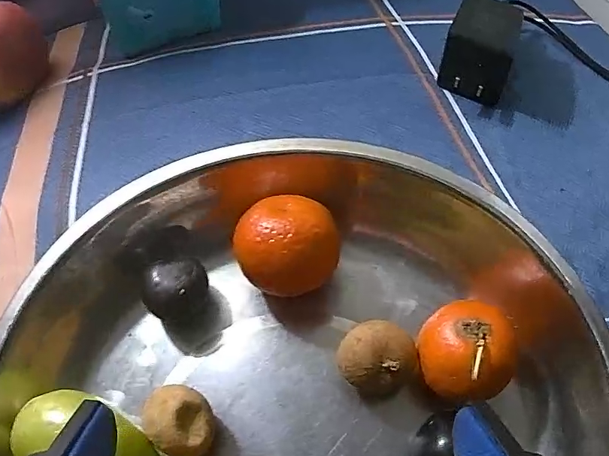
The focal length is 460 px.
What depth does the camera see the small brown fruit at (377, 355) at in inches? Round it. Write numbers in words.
six inches

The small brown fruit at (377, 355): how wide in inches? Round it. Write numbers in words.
one inch

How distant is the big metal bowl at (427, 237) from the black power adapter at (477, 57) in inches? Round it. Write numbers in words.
four inches

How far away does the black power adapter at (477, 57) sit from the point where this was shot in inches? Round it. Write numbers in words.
eight inches

